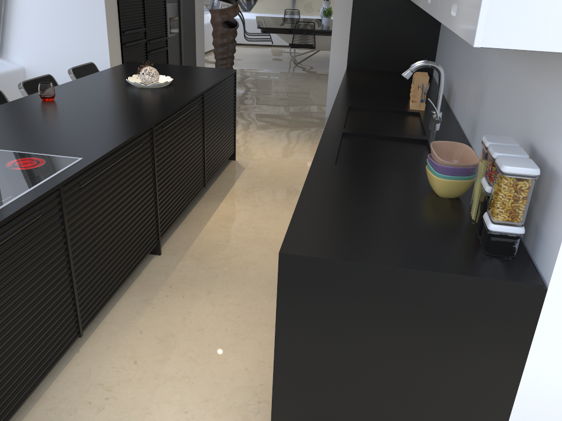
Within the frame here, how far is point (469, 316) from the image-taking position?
1.64 m

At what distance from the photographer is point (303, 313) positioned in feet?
5.71

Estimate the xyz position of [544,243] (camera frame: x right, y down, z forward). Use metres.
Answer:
(0.82, 0.10, 1.63)

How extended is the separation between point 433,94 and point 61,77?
12.5 feet

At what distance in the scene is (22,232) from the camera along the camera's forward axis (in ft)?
6.26

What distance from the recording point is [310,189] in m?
2.15

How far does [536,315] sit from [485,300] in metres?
0.16

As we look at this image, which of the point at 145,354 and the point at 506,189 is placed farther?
the point at 145,354

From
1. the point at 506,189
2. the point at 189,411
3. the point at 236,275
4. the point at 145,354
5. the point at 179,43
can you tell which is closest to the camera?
the point at 506,189

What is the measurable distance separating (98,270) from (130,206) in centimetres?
42

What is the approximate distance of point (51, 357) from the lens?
2205 millimetres

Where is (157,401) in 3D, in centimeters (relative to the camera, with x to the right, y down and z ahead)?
(-52, 80, 221)

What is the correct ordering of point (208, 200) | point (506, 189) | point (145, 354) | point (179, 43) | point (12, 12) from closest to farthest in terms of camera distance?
point (506, 189) → point (145, 354) → point (208, 200) → point (12, 12) → point (179, 43)

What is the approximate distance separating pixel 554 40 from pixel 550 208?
54cm

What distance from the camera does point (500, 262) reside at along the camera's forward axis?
1663 millimetres

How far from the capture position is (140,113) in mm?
3133

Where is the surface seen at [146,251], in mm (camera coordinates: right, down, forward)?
(-795, 244, 3106)

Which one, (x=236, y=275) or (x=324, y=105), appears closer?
(x=236, y=275)

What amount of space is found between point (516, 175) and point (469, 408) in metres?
0.81

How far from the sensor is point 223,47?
841 cm

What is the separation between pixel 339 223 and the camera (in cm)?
188

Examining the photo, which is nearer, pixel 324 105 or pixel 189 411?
pixel 189 411

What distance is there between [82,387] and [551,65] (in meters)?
2.22
